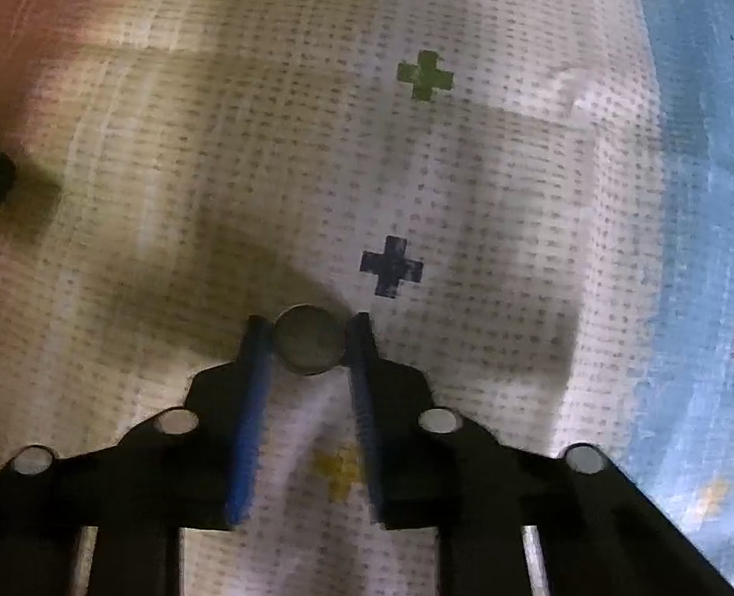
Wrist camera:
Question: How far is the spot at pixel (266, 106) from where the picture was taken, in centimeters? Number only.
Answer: 12.2

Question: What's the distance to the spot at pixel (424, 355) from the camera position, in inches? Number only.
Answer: 4.8

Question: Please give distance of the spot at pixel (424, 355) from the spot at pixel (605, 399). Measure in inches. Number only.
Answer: 2.2

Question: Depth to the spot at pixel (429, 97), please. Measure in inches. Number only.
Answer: 4.9

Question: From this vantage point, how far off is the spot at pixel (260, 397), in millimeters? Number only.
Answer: 97

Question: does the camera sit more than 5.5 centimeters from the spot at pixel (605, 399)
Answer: Yes.

